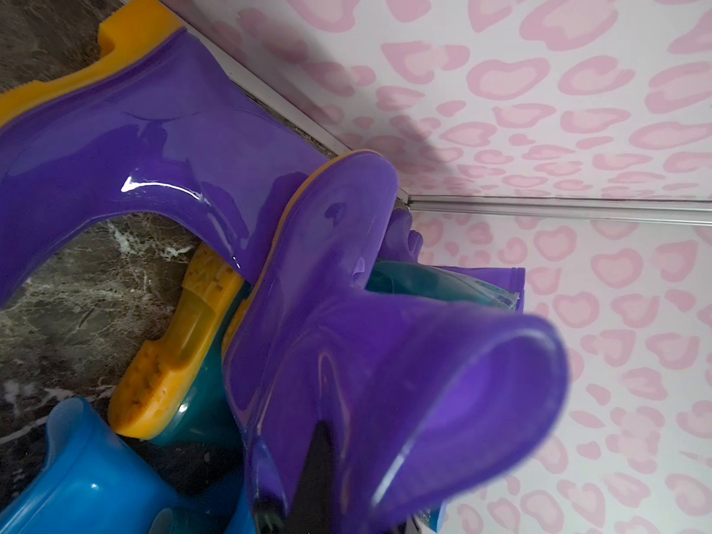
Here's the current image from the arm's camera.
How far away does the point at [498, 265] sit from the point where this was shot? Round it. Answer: 71cm
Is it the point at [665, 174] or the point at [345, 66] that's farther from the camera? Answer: the point at [665, 174]
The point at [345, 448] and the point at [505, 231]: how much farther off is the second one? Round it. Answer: 62cm
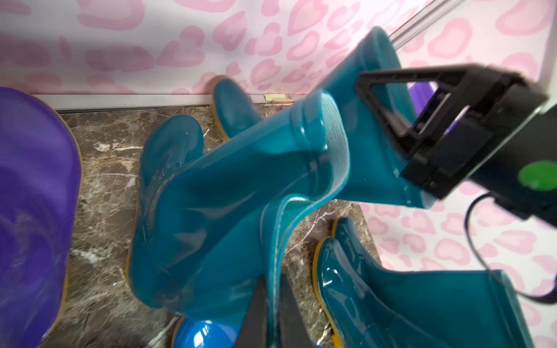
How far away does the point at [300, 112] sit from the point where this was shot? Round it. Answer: 12cm
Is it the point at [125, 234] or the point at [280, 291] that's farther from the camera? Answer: the point at [125, 234]
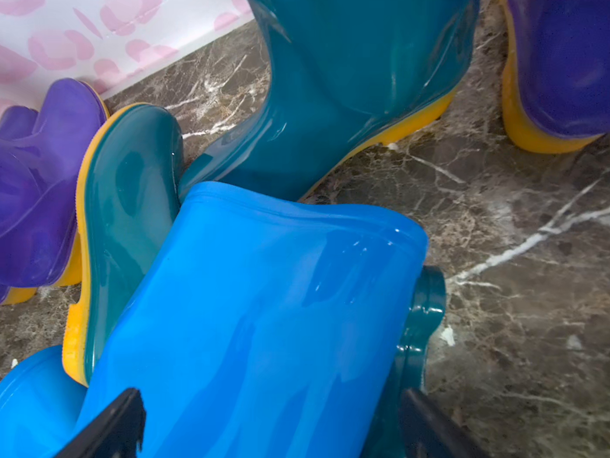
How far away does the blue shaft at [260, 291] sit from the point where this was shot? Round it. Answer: 15cm
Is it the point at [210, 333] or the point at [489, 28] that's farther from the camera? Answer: the point at [489, 28]
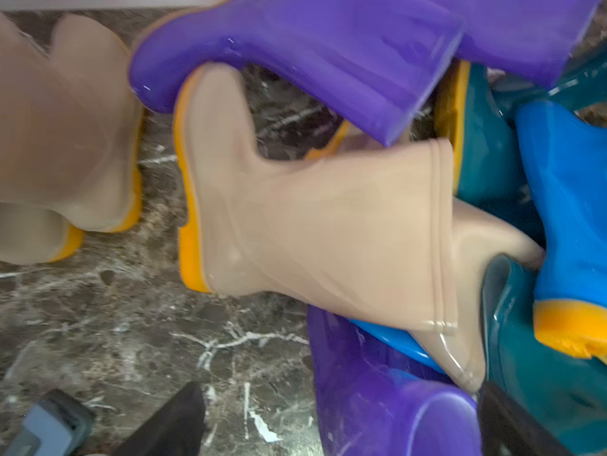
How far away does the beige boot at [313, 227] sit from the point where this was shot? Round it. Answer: 28cm
